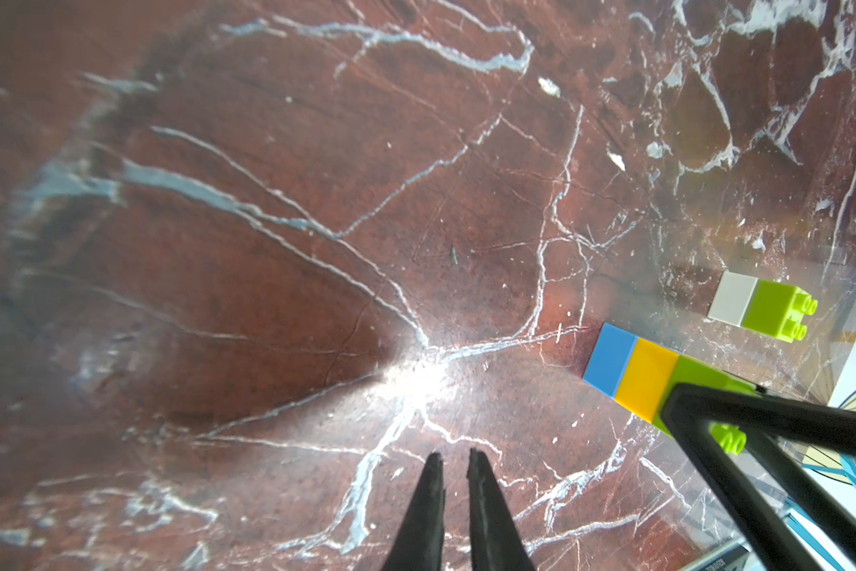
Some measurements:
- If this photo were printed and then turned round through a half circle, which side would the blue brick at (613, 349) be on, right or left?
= left
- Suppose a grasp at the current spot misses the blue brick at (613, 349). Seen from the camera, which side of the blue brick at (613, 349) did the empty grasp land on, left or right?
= left
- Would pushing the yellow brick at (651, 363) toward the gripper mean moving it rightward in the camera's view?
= no
